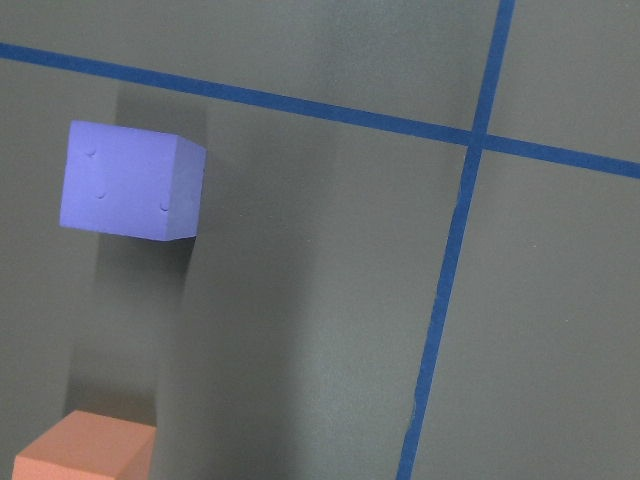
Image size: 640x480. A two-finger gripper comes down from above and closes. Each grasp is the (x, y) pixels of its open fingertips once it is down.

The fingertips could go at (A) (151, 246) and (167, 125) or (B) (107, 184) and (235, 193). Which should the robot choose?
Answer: A

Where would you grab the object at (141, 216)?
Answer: [[97, 240], [182, 125]]

